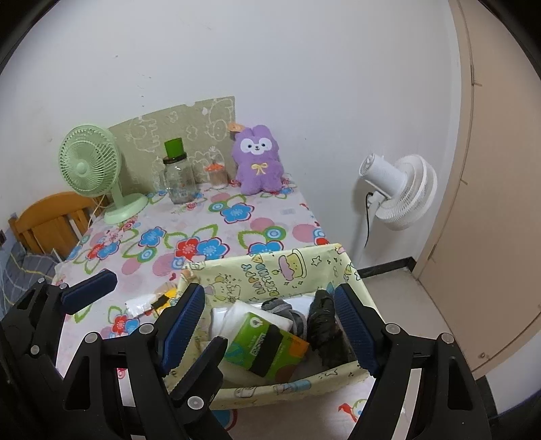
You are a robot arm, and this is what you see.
What is the distance between the camera and the green tissue pack at pixel (260, 342)? Reply in plain English.
=> The camera sees the green tissue pack at pixel (260, 342) at a depth of 173 mm.
how far is it the flowered tabletop at pixel (203, 237) to the dark rolled cloth at pixel (325, 325)
Reply in plain English.
=> The segment joining the flowered tabletop at pixel (203, 237) and the dark rolled cloth at pixel (325, 325) has a length of 324 mm.
Determine whether point (202, 91) is positioned at a distance of less than 240 mm from the camera. Write 1 for yes and 0 for no.
=> 0
Find the depth of the dark rolled cloth at pixel (325, 325). Reply in plain English.
=> The z-distance from the camera to the dark rolled cloth at pixel (325, 325) is 195 mm.
How distant is the green tissue pack at pixel (260, 342) from the grey sock at pixel (281, 309)? Reply in plain English.
=> As the crow flies, the grey sock at pixel (281, 309) to the green tissue pack at pixel (260, 342) is 67 mm.
Tell which is farther away: the purple plush bunny at pixel (259, 162) or the fabric storage bin at pixel (271, 270). Reply in plain English.
=> Of the purple plush bunny at pixel (259, 162) and the fabric storage bin at pixel (271, 270), the camera is farther from the purple plush bunny.
I'm trying to figure out if the flowered tabletop at pixel (203, 237) or the grey sock at pixel (281, 309) is closer to the camera. Which? Reply in plain English.
=> In this photo, of the flowered tabletop at pixel (203, 237) and the grey sock at pixel (281, 309), the one closer to the camera is the grey sock.
